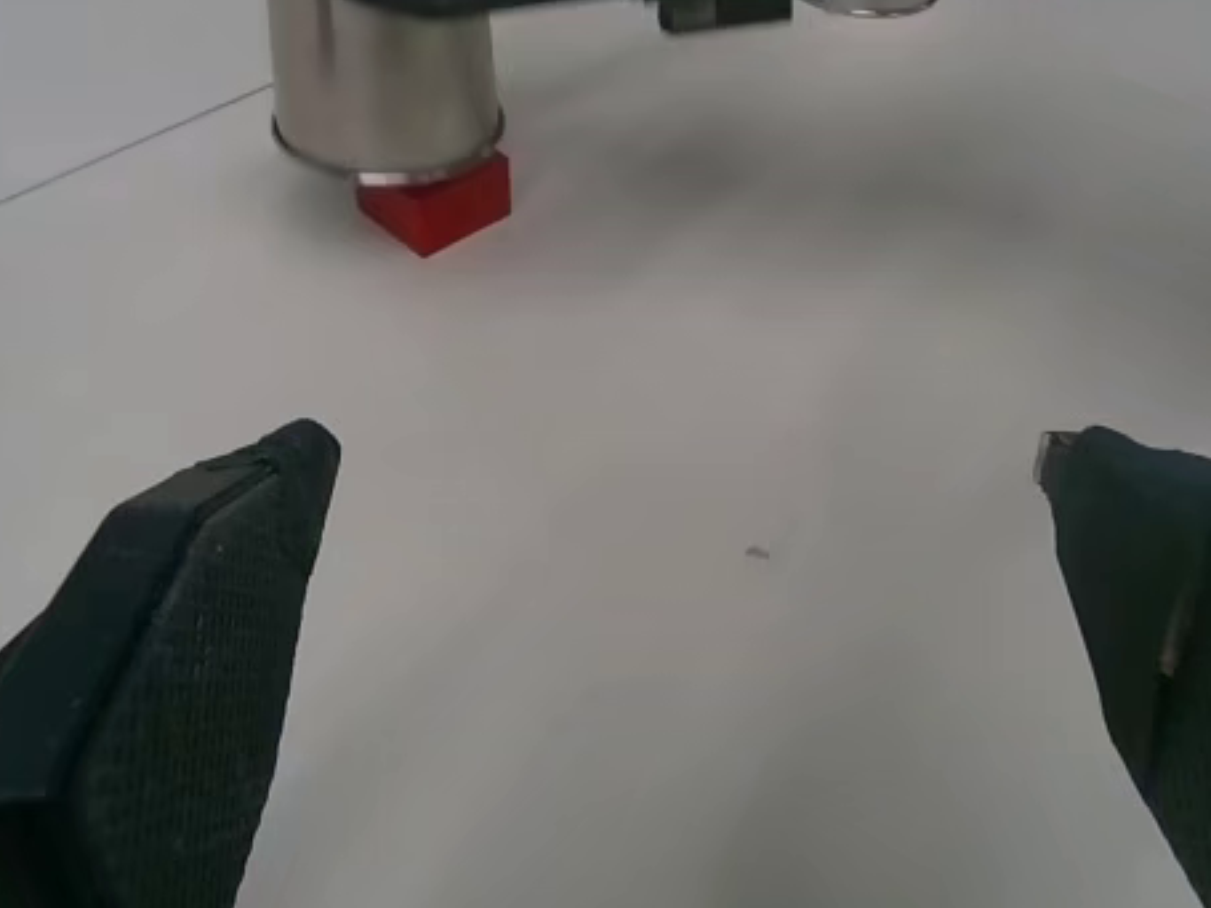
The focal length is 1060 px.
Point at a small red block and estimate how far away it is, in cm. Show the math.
Position in the image: (435, 206)
Endpoints: (370, 220), (509, 194)
Size in pixels = √((509 - 370)² + (220 - 194)²) = 141 px
Real size ≈ 3.9 cm
Distance = focal length × real size / size in pixels = 1060 × 3.9 / 141 = 29.3 cm
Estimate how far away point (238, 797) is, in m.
0.078
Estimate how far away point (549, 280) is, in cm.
27.7
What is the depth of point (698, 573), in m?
0.207
